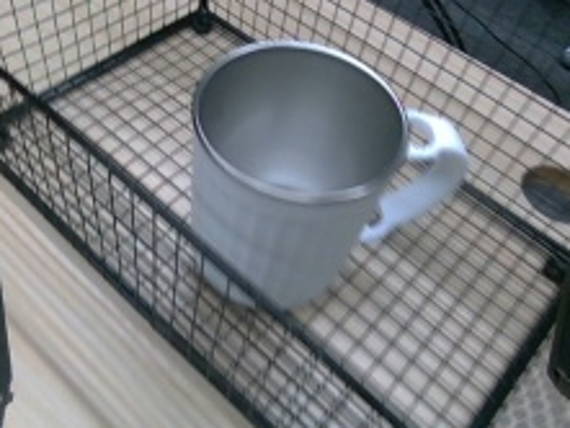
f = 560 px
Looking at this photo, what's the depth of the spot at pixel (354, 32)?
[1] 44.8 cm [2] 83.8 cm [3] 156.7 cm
[1]

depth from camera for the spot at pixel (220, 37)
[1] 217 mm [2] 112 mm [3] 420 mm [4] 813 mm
[3]

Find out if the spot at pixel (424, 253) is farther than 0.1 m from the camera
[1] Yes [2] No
[1]

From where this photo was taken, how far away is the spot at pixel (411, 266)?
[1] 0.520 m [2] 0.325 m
[2]

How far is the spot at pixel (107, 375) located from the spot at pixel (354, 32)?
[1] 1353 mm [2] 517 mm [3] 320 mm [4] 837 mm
[3]

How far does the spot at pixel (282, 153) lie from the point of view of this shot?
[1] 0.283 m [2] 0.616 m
[1]

